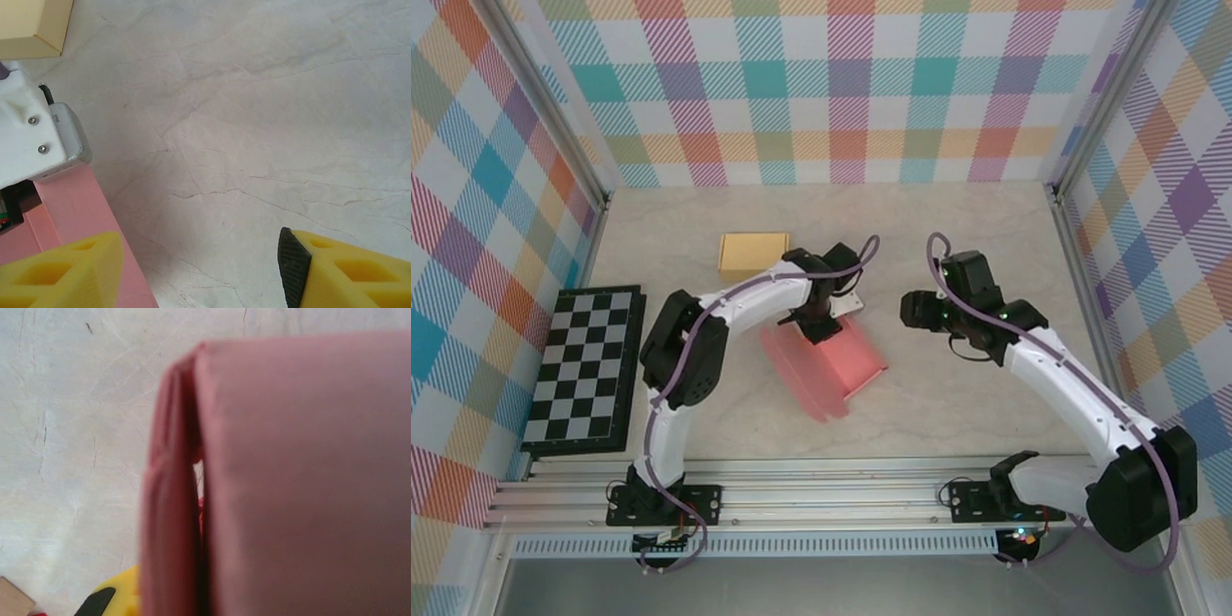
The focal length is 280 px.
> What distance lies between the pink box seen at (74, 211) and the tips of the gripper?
From the fingertips, the distance to the pink box seen at (74, 211) comes to 12.7 cm.
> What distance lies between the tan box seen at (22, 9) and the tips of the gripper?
From the fingertips, the distance to the tan box seen at (22, 9) comes to 38.5 cm.
